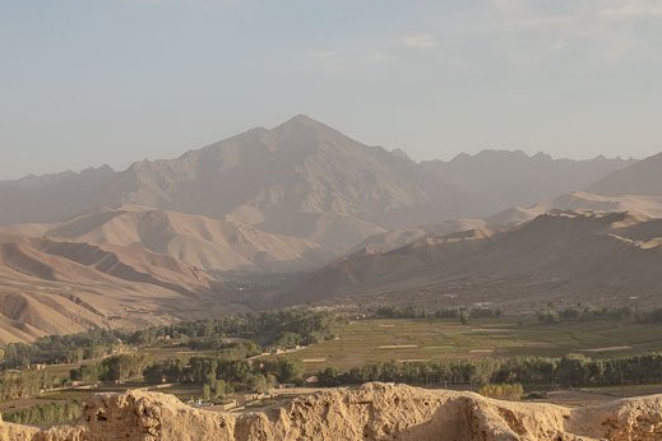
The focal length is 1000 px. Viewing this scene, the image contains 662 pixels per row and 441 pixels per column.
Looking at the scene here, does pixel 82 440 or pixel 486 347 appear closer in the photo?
pixel 82 440

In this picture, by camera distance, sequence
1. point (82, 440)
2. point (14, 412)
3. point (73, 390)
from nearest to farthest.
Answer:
point (82, 440)
point (14, 412)
point (73, 390)

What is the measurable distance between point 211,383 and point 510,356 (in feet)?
66.3

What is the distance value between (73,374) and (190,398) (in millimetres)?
15914

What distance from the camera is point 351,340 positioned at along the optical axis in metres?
79.4

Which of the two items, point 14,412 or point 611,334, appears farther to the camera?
point 611,334

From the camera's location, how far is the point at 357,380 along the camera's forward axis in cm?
5490

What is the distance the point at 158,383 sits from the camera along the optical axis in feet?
195

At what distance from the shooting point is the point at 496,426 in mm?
15058

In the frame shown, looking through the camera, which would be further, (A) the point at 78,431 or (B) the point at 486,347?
(B) the point at 486,347

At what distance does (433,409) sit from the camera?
51.2 feet

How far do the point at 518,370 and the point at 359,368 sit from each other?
1013 cm

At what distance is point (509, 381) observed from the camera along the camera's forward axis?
50444 mm

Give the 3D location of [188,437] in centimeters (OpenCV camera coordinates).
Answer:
(-212, 323, 1498)

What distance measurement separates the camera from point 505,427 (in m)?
15.1

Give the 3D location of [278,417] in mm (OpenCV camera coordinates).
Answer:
(-797, 2997, 15357)

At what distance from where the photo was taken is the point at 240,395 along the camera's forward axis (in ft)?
157

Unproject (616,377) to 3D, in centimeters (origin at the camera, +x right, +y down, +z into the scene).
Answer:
(1412, 777, 4987)

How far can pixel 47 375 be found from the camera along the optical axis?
64631mm

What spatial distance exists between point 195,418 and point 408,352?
54483mm

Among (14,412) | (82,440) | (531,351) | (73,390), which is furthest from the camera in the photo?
(531,351)

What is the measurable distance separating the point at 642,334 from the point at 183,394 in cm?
3541

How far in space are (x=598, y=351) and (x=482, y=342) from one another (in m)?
10.9
